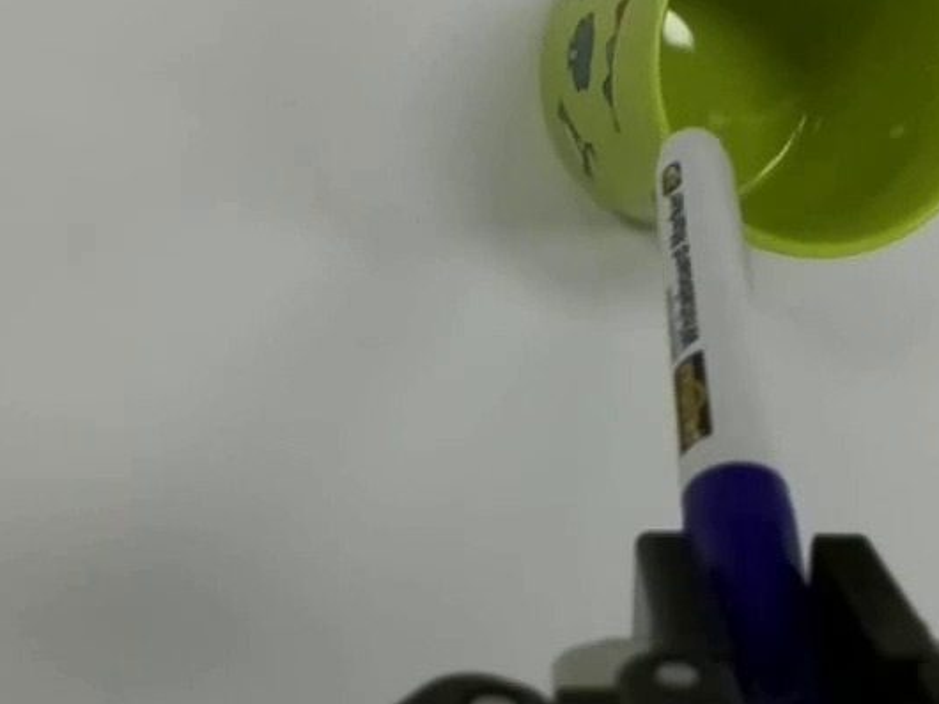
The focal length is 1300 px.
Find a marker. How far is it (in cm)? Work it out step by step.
Pixel: (737, 506)
Edges: (679, 455), (770, 439)
Apparent size = sqrt((770 - 679)**2 + (455 - 439)**2) = 92 px
Physical size ~ 1.3 cm
Depth = focal length * physical size / apparent size = 1300 * 1.3 / 92 = 18.4 cm
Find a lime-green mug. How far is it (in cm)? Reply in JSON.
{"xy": [799, 18], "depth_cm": 34.0}
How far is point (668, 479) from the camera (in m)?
0.386
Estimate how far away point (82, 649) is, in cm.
35.7
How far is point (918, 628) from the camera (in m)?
0.141
